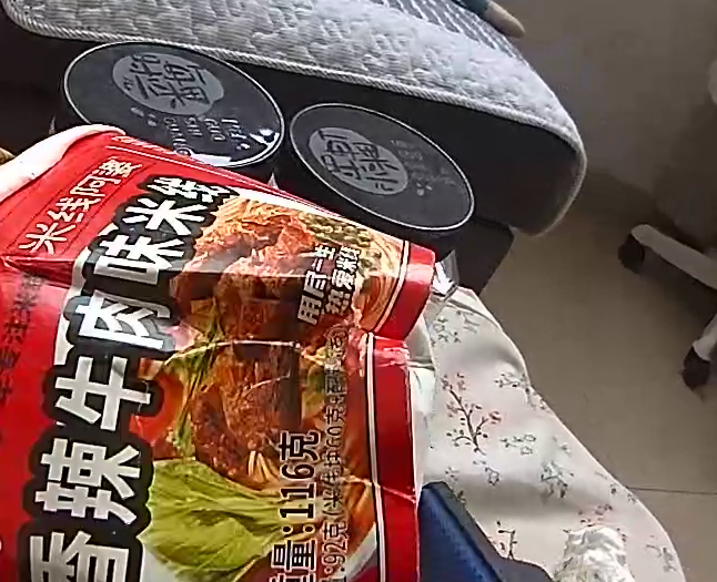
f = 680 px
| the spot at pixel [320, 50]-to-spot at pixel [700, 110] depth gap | 33.0in |
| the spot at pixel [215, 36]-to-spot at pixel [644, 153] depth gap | 37.3in |
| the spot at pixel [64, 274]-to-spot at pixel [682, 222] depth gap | 54.5in |
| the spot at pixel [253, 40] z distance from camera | 20.5in |
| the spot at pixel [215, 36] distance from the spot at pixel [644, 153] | 48.5in |
